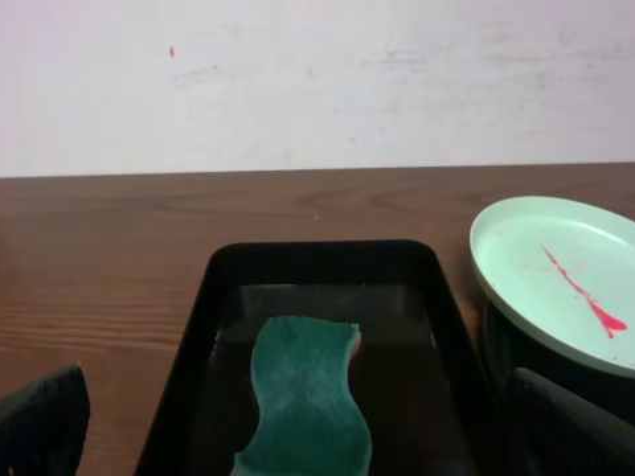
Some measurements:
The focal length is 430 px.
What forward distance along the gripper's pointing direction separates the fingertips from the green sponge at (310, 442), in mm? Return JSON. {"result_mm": 87}
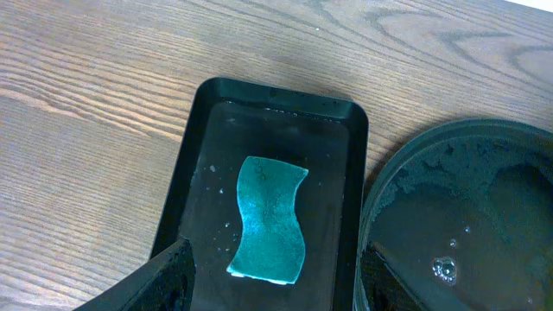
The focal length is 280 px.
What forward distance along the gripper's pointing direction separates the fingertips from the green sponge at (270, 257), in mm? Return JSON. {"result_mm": 120}
